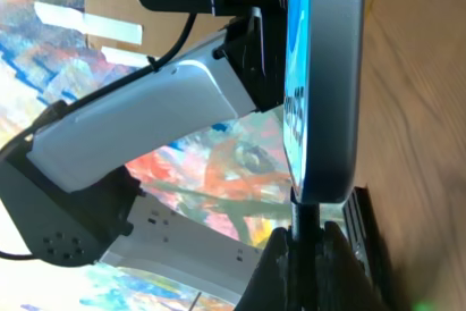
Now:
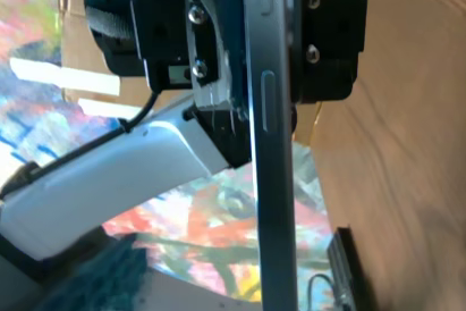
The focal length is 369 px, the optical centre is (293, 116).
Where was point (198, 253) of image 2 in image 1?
[215, 204]
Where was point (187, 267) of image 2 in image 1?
[203, 216]
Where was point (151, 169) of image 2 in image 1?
[179, 113]
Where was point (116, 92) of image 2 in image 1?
[138, 41]
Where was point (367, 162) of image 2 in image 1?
[390, 124]
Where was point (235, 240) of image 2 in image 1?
[251, 193]
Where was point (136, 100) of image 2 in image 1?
[158, 50]
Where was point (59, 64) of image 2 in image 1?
[82, 9]
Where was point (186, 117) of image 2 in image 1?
[216, 56]
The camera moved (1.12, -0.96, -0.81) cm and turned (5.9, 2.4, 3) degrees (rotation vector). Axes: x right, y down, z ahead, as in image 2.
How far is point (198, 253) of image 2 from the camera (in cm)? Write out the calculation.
Match in image 1: (215, 204)
Lens distortion: small
With the camera's turn undone = (215, 204) rotated by (-5.9, -2.4, -3) degrees = (202, 251)
Disparity in x = 202 - 198 = 4 px, too small to triangulate
Depth by eye ≈ 114.3 cm
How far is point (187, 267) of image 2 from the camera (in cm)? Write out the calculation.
Match in image 1: (203, 216)
Lens distortion: small
With the camera's turn undone = (203, 216) rotated by (-5.9, -2.4, -3) degrees = (190, 265)
Disparity in x = 190 - 187 = 3 px, too small to triangulate
Depth by eye ≈ 116.5 cm
